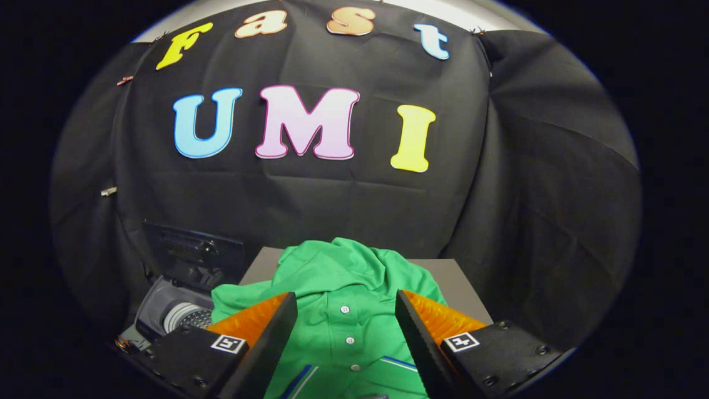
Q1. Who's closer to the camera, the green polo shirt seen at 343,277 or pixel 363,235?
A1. the green polo shirt seen at 343,277

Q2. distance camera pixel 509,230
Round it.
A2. 62 centimeters

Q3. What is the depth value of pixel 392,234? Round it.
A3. 89 centimeters

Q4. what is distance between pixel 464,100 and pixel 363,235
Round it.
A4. 80 centimeters

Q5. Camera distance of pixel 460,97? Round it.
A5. 67 centimeters

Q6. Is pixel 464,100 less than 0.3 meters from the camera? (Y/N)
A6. N

